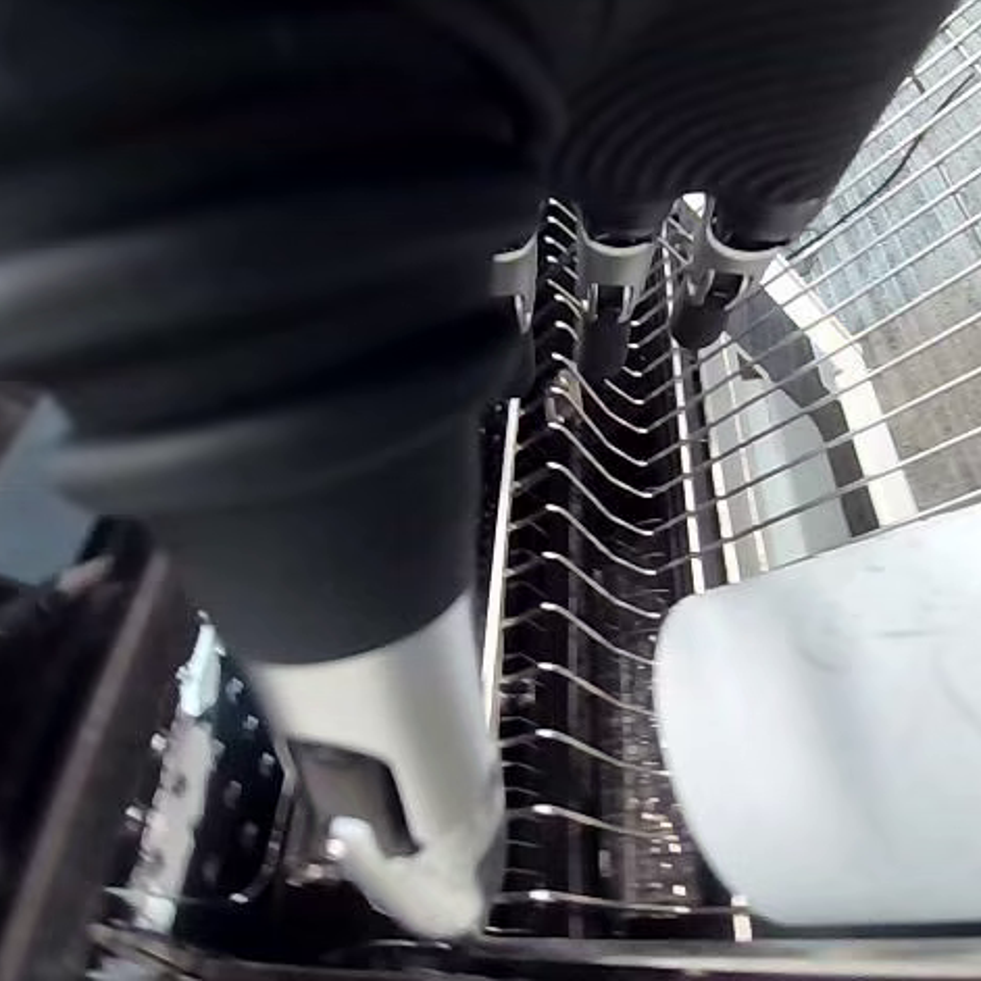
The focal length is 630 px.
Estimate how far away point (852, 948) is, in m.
0.118
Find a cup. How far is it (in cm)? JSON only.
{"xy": [894, 690], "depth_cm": 10.9}
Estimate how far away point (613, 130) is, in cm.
7.1
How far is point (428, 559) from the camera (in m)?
0.065
